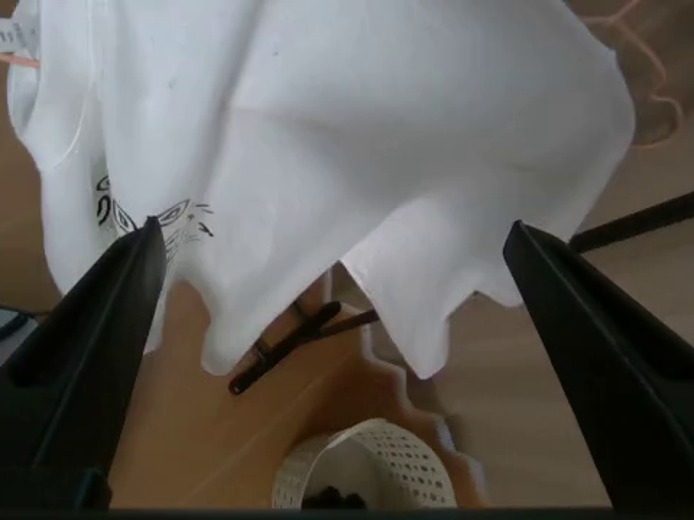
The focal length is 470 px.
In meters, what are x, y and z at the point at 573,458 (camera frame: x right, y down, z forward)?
(0.498, 0.440, 1.080)

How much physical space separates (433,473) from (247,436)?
51.6cm

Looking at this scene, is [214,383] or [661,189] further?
[214,383]

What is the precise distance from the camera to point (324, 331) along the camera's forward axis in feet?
4.450

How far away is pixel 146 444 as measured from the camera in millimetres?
1110

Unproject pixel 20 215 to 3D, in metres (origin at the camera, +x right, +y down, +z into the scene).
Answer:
(-0.817, -0.111, 1.090)

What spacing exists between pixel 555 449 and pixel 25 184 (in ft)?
4.722

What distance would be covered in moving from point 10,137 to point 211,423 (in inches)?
35.67

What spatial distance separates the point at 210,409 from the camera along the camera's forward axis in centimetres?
119.9

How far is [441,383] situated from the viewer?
1.366 metres

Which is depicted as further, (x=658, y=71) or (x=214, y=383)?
(x=214, y=383)

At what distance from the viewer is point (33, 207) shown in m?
1.100

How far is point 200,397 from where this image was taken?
1193 millimetres

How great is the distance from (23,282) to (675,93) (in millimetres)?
1276

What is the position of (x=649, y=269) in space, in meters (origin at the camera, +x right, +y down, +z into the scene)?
(0.403, 0.012, 0.661)

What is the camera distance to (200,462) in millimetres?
1159

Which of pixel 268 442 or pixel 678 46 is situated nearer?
pixel 678 46

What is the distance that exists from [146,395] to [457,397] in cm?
84.0

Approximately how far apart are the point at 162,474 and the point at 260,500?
0.268m

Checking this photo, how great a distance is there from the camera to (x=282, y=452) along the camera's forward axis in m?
1.272

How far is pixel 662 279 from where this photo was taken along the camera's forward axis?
656mm
